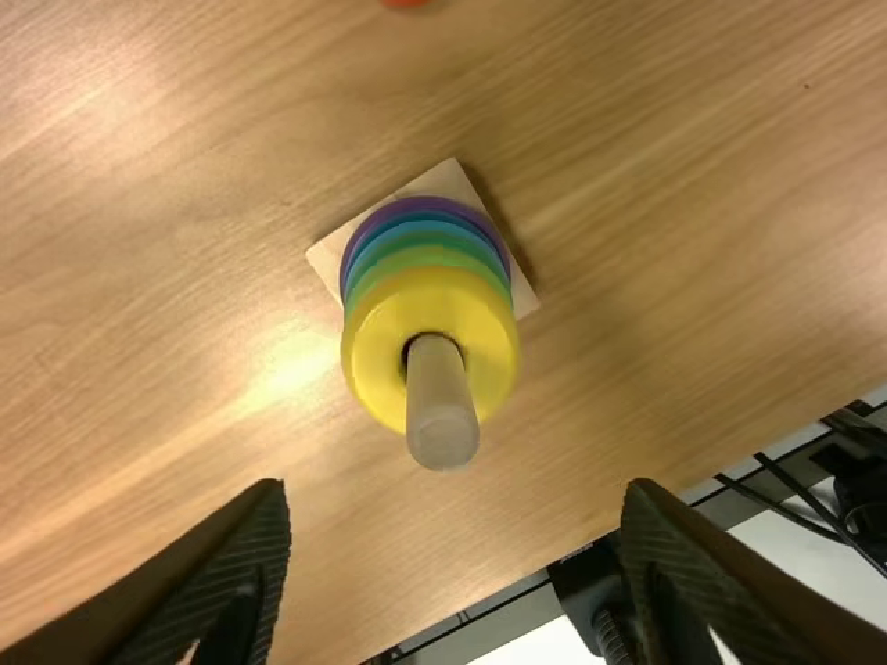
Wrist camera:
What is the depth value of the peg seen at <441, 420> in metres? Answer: I'd estimate 0.113 metres.
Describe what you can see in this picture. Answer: A ring-stacking toy with a square wooden base stands on a wood-grain tabletop, holding several coloured rings around an upright post. Two dark ridged gripper fingers reach in from the bottom corners. Past the table edge at the lower right there are dark cables and equipment, and a bit of a red-orange object shows at the top.
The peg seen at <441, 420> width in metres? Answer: I'd say 0.015 metres.
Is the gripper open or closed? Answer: It is open.
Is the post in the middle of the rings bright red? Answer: No, it's a pale, whitish-grey colour.
